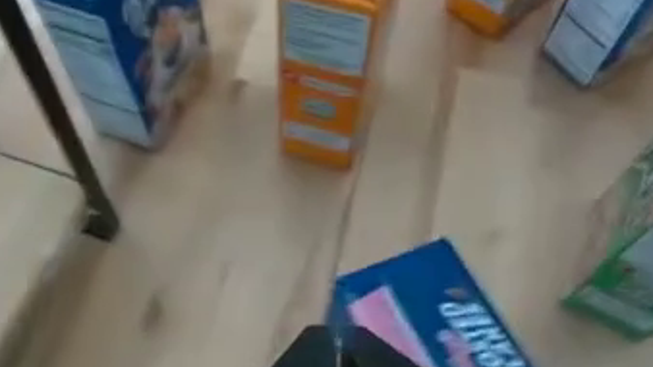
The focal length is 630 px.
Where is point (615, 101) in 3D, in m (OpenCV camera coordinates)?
(0.172, -0.048, 0.393)

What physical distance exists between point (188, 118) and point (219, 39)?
0.207 feet

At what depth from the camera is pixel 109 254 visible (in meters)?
0.318

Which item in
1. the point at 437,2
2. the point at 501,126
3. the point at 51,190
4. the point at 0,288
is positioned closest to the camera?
the point at 0,288

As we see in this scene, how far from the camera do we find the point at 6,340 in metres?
0.251

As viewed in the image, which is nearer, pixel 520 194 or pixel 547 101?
pixel 520 194

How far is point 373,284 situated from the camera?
18.8 centimetres

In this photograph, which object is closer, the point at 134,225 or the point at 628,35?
the point at 134,225

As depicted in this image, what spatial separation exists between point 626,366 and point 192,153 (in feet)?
0.820

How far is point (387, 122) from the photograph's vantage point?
37.3 centimetres

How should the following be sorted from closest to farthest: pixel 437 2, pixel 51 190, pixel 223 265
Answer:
pixel 51 190 < pixel 223 265 < pixel 437 2

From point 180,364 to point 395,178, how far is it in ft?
0.502

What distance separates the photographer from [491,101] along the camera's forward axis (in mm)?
387

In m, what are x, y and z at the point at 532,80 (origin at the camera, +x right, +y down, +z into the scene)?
(0.124, -0.062, 0.398)

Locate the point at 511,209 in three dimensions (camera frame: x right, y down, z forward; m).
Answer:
(0.099, 0.015, 0.349)

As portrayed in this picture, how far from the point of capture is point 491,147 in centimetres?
36.9

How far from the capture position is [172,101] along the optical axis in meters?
0.347

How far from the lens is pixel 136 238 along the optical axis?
0.324 meters

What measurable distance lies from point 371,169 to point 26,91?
0.211 metres

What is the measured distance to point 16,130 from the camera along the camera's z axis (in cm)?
35.4

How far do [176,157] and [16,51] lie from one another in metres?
0.152

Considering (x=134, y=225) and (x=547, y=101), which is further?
(x=547, y=101)

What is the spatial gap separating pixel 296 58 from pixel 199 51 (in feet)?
0.318
